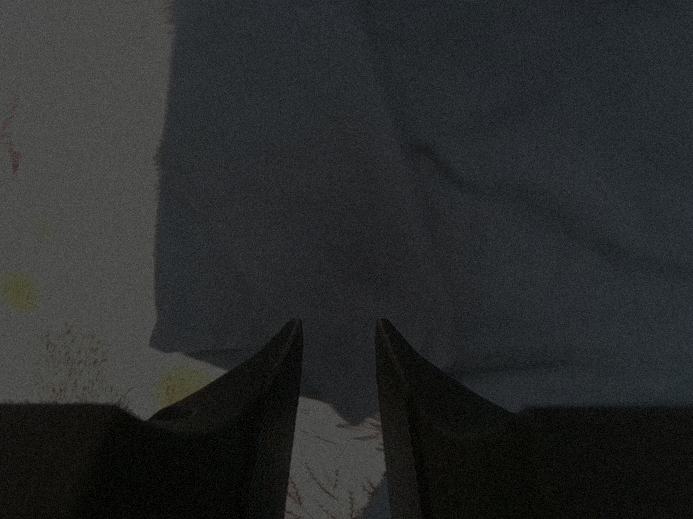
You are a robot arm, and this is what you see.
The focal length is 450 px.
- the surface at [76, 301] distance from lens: 23 centimeters.
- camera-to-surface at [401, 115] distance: 20 centimeters.
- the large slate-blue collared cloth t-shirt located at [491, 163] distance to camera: 20 centimeters.
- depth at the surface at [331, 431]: 22 centimeters.
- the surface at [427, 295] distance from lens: 21 centimeters.
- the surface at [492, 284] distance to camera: 20 centimeters.
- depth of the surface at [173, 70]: 21 centimeters.
